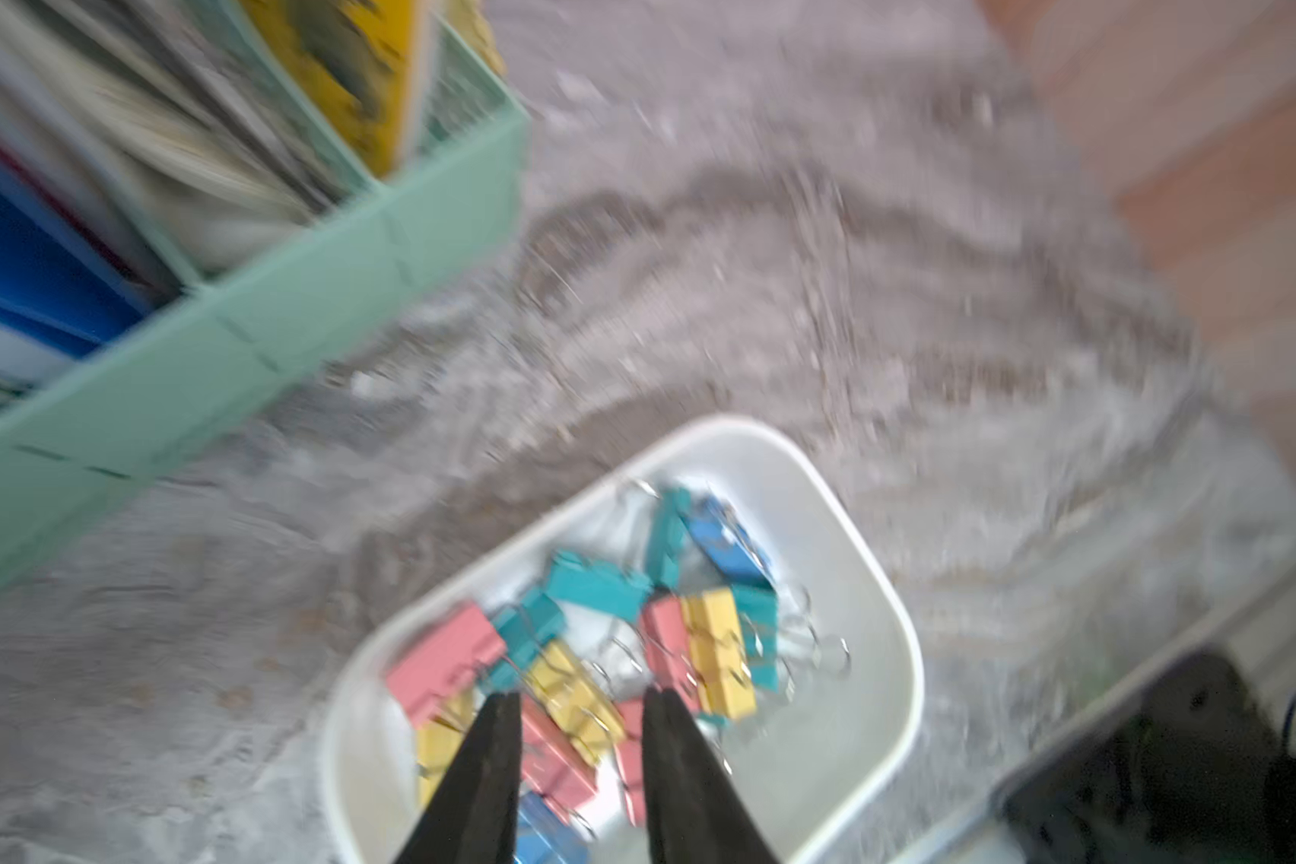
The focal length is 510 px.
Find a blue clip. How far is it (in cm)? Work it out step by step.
Position in the image: (590, 583)
Edge pixels: (551, 570), (644, 600)
Size in the image = sqrt((644 - 551)**2 + (600 - 570)**2) = 98 px
Physical size ~ 5.0 cm
Distance from the camera = focal length * physical size / size in the image = 510 * 5.0 / 98 = 26.0 cm
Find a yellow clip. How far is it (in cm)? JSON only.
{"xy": [712, 621], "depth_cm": 24.0}
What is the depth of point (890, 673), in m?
0.24
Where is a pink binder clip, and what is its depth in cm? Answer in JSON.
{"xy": [459, 649], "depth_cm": 23.9}
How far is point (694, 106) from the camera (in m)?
0.38
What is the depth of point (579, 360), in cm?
31.3
